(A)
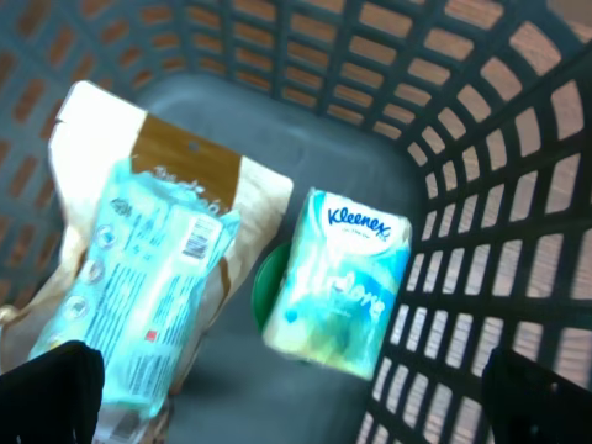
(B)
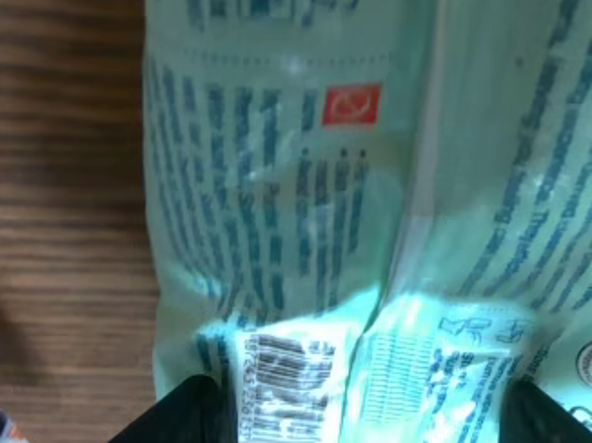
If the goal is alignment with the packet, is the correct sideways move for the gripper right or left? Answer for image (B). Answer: right
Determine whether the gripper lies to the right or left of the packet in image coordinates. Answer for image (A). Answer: right
